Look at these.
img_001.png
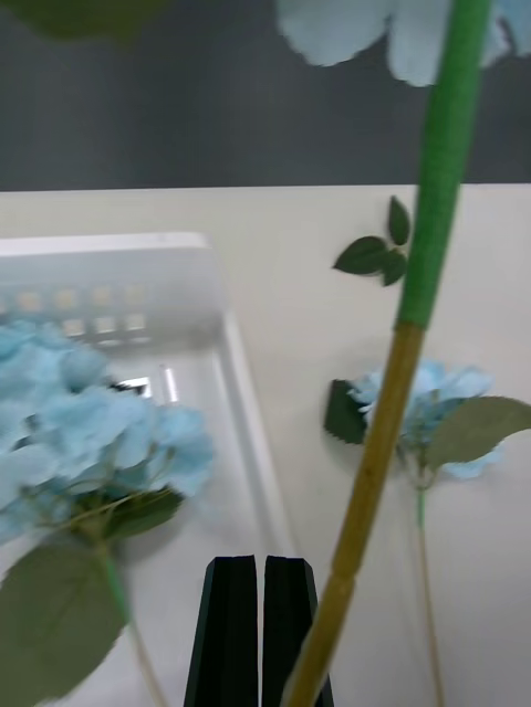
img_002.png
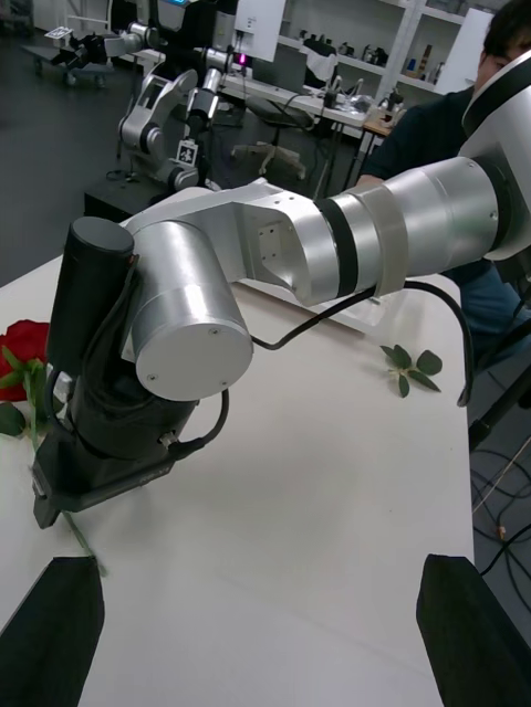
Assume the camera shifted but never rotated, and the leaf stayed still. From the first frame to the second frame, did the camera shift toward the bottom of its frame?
No.
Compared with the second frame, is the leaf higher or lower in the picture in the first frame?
Higher.
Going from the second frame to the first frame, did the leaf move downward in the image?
No.
